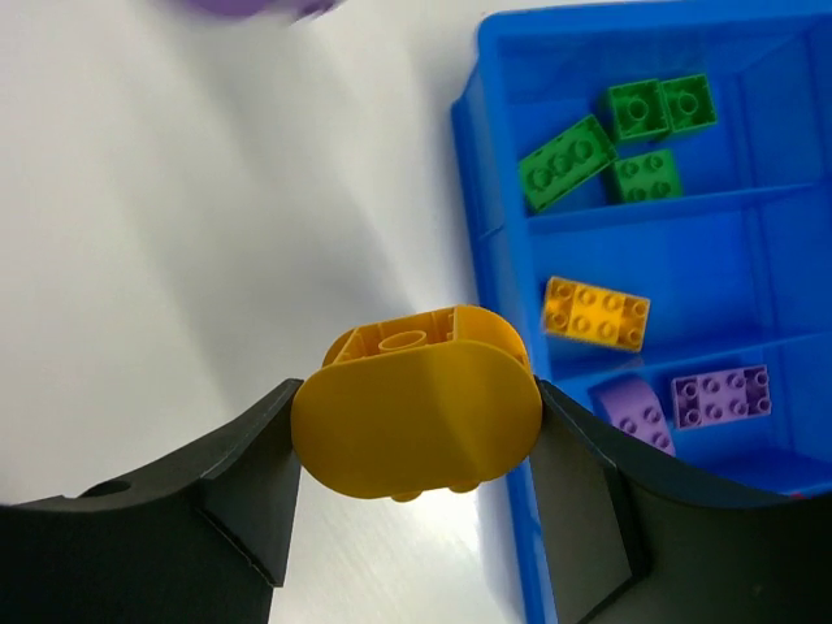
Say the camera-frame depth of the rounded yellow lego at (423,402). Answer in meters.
0.120 m
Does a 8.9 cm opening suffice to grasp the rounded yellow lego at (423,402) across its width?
yes
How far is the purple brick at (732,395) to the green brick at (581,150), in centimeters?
17.5 cm
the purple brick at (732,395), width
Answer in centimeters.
3.0 cm
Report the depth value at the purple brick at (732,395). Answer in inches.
12.1 in
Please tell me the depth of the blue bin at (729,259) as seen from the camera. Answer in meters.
0.330 m
